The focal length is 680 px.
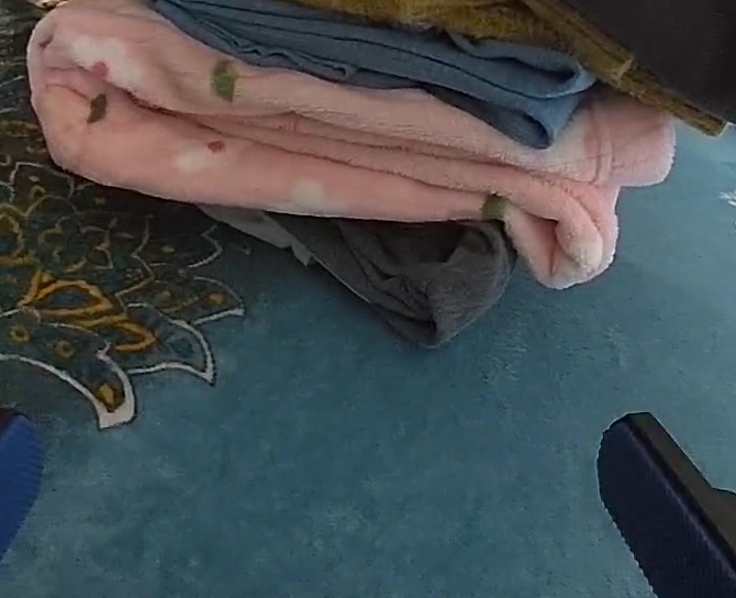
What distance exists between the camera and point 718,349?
352 mm

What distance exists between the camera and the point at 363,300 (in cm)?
32.5

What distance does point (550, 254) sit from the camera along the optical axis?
0.27 meters

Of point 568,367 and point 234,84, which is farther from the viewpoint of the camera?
point 568,367

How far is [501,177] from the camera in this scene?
0.848 ft

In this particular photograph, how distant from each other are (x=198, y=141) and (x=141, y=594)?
193mm

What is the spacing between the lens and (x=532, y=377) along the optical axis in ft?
1.01

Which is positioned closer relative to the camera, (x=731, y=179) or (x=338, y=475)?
(x=338, y=475)

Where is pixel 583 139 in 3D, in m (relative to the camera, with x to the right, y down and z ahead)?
(0.085, -0.060, 0.250)

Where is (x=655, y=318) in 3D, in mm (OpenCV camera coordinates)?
(163, 14, 360)

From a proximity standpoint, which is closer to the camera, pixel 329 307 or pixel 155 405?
pixel 155 405

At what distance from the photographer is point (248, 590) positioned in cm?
21.2

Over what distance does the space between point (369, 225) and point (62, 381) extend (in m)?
0.15

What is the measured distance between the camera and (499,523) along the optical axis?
24.9cm

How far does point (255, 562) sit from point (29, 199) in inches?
9.02

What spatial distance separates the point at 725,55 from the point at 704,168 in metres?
0.38

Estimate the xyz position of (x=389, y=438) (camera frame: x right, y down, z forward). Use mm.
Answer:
(9, 56, 270)

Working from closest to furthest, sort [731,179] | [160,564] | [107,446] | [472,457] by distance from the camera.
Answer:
[160,564]
[107,446]
[472,457]
[731,179]

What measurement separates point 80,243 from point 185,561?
0.17 m

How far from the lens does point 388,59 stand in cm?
25.1

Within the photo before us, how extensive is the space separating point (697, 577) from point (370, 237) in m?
0.24

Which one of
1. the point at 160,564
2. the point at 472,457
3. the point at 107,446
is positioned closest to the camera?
the point at 160,564

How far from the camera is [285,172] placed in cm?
28.5
